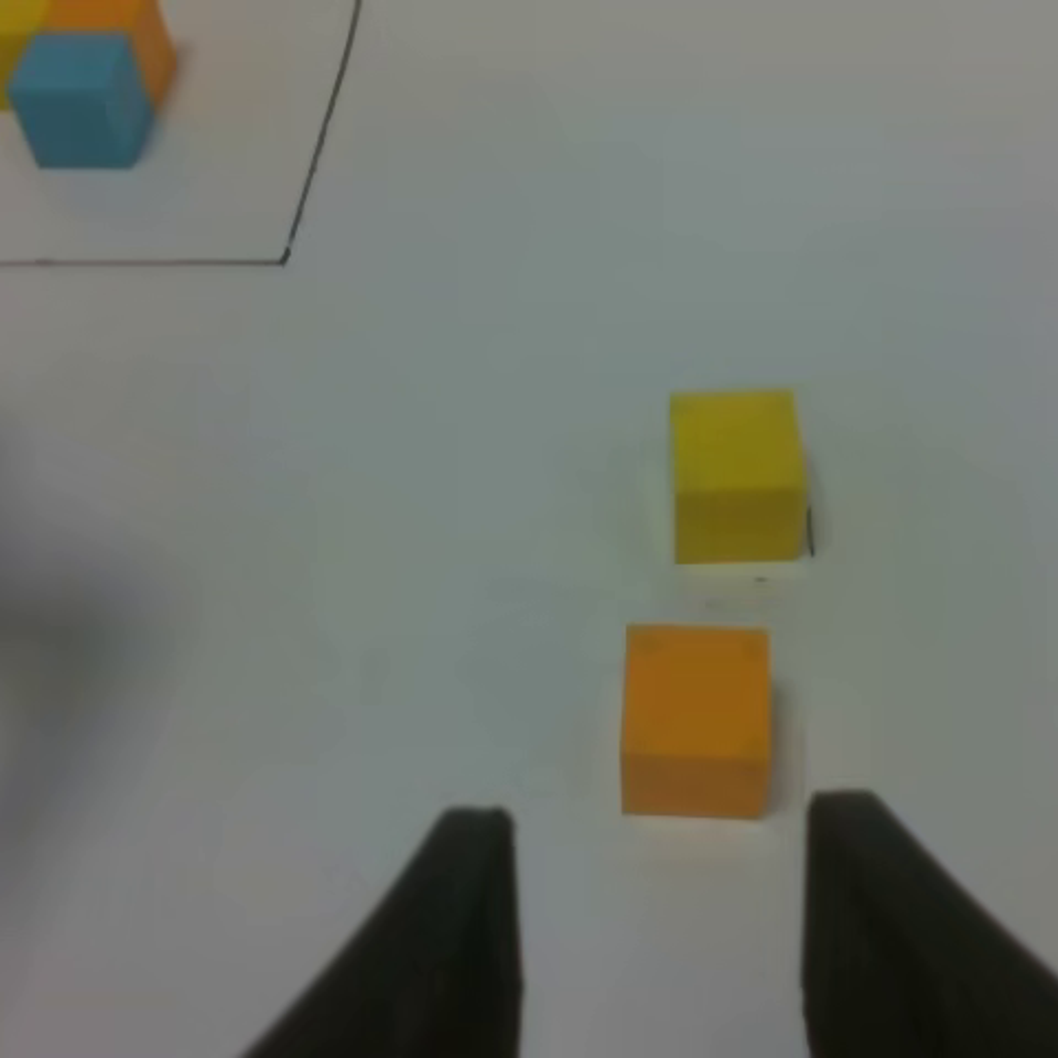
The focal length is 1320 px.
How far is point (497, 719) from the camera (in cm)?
40.1
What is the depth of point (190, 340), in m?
0.50
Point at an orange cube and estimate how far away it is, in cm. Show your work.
Pixel: (699, 715)
Edges: (692, 817), (701, 627)
Size in pixels = sqrt((701 - 692)^2 + (817 - 627)^2) = 190 px
True size ≈ 5.4 cm
Depth = focal length * true size / size in pixels = 1320 * 5.4 / 190 = 37.5 cm
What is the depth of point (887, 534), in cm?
44.1
